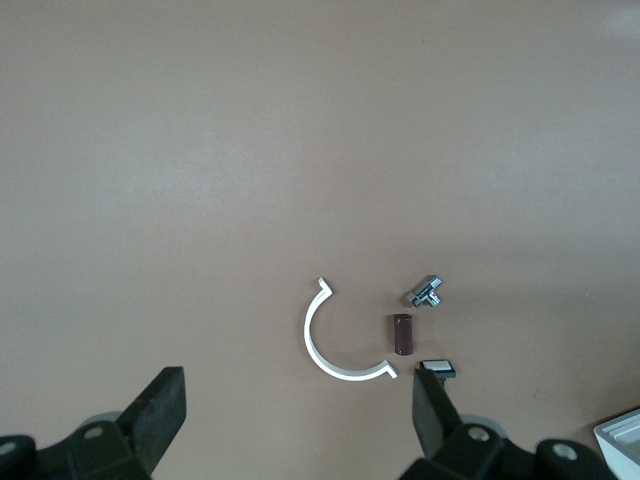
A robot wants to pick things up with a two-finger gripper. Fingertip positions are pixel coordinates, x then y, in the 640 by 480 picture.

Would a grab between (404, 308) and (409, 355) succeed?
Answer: Yes

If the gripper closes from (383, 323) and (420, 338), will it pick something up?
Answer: Yes

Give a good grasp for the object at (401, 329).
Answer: [[388, 332], [416, 332]]

